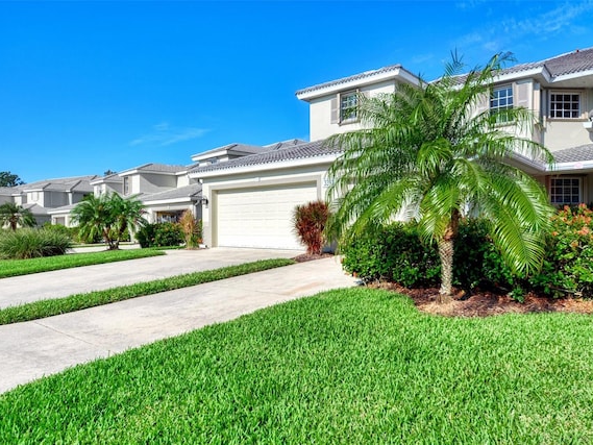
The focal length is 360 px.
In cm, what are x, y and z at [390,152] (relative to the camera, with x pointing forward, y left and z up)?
(607, -157, 117)

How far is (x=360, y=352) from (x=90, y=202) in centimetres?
1858

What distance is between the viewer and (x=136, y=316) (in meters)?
5.86

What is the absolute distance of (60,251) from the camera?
16.3m

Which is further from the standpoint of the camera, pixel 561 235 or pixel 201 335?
pixel 561 235

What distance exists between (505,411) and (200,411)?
235cm

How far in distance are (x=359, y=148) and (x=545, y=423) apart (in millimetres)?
4734

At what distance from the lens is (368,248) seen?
295 inches

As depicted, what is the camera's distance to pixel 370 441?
7.98ft

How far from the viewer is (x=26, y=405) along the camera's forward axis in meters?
2.99

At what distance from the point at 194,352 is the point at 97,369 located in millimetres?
952

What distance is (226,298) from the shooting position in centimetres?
692

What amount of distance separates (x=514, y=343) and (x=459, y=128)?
349 cm

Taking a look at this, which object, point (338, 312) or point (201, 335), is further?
point (338, 312)

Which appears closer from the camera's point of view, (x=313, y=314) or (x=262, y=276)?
(x=313, y=314)

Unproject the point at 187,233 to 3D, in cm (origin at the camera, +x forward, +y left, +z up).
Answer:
(1687, 510, -53)

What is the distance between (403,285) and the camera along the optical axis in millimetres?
7232

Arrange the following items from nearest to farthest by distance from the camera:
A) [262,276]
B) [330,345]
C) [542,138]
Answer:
[330,345], [262,276], [542,138]

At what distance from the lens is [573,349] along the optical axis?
3906 mm

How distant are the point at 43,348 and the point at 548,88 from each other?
18.9 metres

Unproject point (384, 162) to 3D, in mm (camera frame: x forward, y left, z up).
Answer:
(6159, -1483, 1024)

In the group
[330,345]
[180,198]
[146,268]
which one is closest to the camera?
[330,345]

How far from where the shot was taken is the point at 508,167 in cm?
585
